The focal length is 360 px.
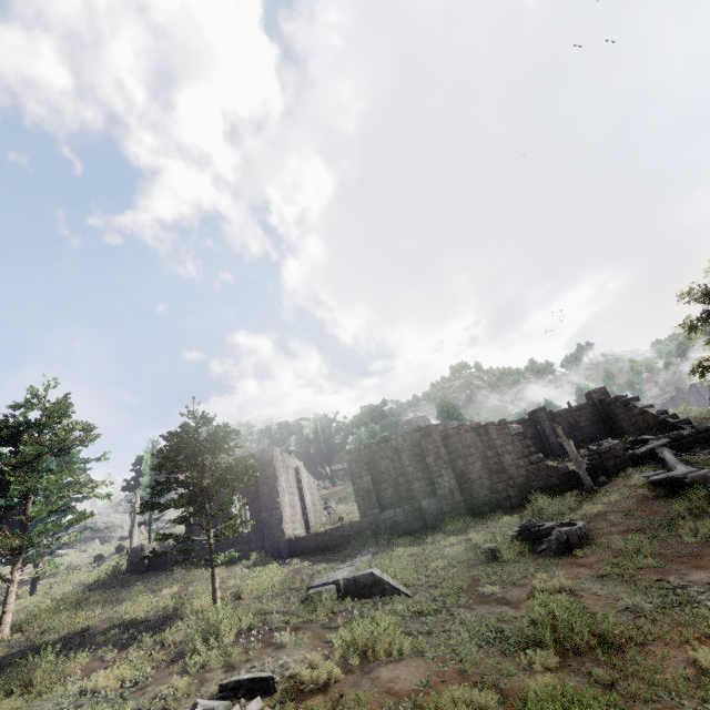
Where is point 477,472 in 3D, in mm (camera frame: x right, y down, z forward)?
(7457, 7119, 21594)

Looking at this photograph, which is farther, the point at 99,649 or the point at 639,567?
the point at 99,649

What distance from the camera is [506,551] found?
535 inches

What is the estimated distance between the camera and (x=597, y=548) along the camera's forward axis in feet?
40.1

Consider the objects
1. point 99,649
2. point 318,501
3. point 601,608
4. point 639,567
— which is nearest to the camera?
point 601,608

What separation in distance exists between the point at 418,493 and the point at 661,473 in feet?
39.4

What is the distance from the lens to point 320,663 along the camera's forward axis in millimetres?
7242

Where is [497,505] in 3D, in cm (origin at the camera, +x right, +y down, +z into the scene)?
(833, 878, 2073)

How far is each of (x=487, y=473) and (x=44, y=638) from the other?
854 inches

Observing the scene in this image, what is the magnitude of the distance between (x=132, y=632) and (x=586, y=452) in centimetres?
2747

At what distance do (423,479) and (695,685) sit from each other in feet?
54.8

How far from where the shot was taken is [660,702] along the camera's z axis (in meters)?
5.45

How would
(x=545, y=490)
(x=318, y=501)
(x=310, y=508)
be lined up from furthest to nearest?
(x=318, y=501) → (x=310, y=508) → (x=545, y=490)

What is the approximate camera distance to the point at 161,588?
688 inches

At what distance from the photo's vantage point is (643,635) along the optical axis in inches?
280

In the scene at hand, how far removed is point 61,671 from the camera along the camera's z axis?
376 inches

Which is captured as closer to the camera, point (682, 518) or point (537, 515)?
point (682, 518)

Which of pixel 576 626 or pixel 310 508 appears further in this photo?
pixel 310 508

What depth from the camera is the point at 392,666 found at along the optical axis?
732 cm

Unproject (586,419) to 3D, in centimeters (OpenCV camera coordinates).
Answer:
(1912, 536, 2934)

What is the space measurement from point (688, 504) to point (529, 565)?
6.10 m

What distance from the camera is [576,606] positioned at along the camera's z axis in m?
8.35

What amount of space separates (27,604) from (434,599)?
2457 cm
